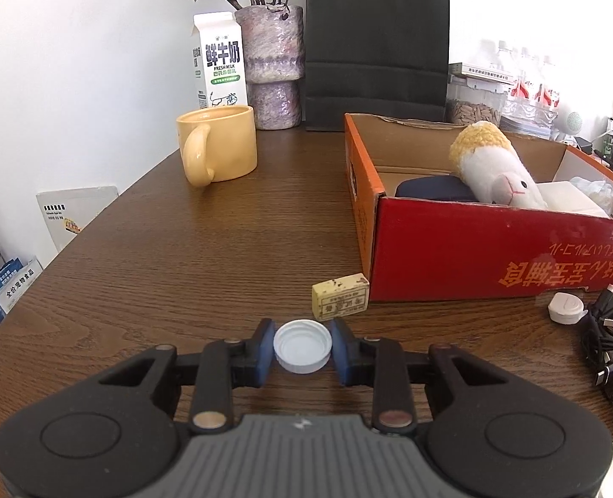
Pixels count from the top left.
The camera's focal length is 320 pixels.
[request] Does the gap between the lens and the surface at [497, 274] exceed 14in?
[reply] No
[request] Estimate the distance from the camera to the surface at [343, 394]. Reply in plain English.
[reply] I'd estimate 5.6in.
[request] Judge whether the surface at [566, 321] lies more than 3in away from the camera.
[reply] Yes
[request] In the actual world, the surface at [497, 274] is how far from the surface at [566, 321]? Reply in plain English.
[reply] ~2.6in
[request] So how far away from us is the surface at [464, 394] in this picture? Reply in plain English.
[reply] Estimated at 2.6in.
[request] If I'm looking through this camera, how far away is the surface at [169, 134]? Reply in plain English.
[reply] Around 27.0in.
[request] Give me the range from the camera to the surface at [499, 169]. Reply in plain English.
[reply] 7.8in.
